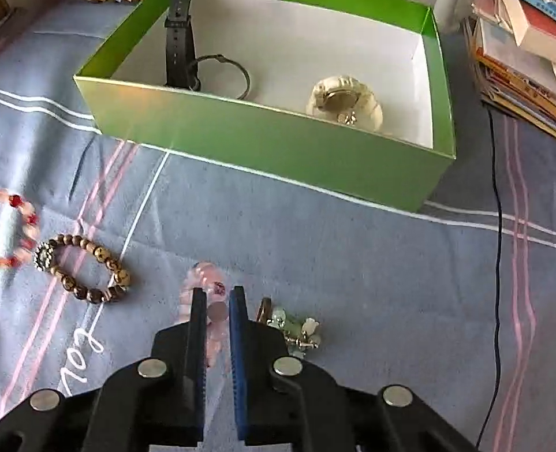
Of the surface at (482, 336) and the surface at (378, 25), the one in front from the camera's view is the surface at (482, 336).
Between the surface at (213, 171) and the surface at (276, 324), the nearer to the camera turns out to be the surface at (276, 324).
